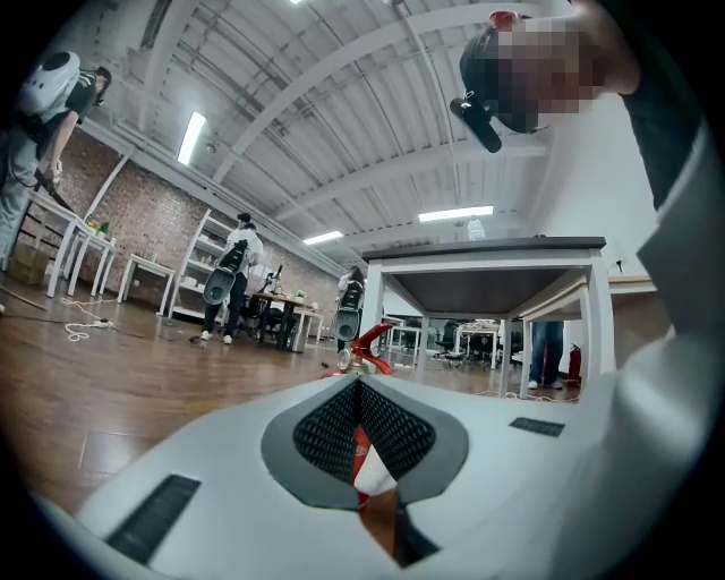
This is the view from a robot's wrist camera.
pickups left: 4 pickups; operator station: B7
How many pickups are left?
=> 4 pickups
How far is the extinguisher at x=365, y=355 from where the picture was taken? Use m. Format: JSON
=> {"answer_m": 0.26}
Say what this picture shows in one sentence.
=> A wide-angle view from a gripper shows a red object with a handle just beyond its jaws, in a large room with tables and several people.
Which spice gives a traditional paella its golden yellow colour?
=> Saffron
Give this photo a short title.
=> Gripper view of a busy workshop
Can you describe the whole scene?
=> A pale gripper with dark, textured pads fills the foreground, with a red-handled object just past it and a person leaning in at the upper right. Behind it is a large room with a wooden-looking floor, white-legged tables, shelves and a brick wall. Several people stand around the room, some wearing backpack-like gear, under a white ceiling with bright strip lights.
